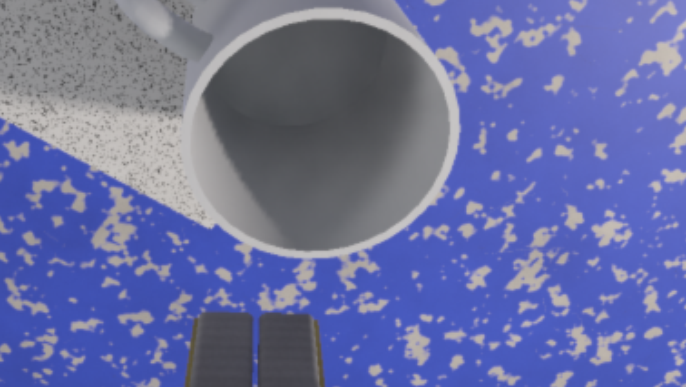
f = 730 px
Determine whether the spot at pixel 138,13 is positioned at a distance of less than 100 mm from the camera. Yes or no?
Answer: no
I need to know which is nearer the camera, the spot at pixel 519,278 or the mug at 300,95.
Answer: mug at 300,95
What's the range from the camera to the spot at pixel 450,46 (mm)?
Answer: 322
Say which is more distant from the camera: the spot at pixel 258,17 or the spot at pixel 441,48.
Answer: spot at pixel 441,48
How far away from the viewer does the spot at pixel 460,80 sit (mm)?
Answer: 331
